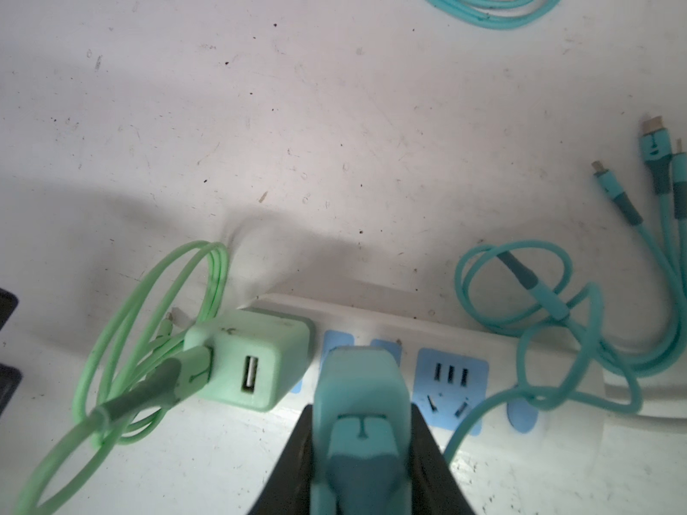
the spot at pixel x=87, y=180 distance from lens	21cm
the spot at pixel x=217, y=419 depth from viewpoint	19cm
the spot at pixel x=642, y=27 → the spot at pixel x=615, y=317 length	16cm
distance between the spot at pixel x=217, y=419 and the spot at pixel x=262, y=154	16cm
the spot at pixel x=262, y=154 distance to camera	19cm
depth reading for the spot at pixel x=642, y=27	15cm
the spot at pixel x=238, y=89 z-depth	20cm
